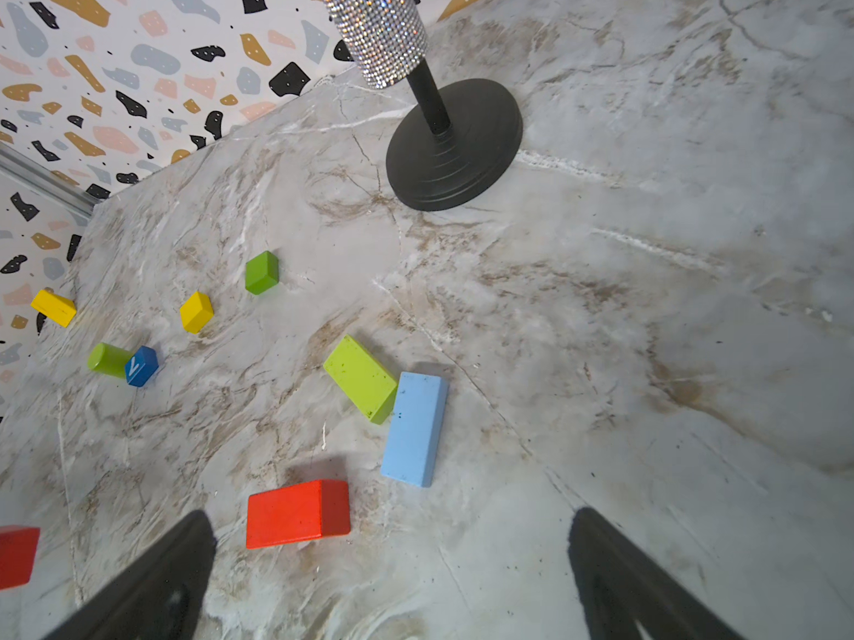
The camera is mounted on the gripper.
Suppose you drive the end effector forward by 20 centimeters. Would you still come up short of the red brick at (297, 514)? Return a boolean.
false

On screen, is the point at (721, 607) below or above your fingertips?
below

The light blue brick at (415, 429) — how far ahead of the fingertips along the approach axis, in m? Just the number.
0.107

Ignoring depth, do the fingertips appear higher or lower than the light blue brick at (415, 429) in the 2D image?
lower

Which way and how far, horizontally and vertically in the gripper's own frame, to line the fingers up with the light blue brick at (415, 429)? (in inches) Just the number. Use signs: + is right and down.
(+0.6, +2.6)

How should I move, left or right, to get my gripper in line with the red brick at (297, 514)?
left

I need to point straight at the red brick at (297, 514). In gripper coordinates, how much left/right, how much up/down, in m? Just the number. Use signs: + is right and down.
(-0.055, +0.109)

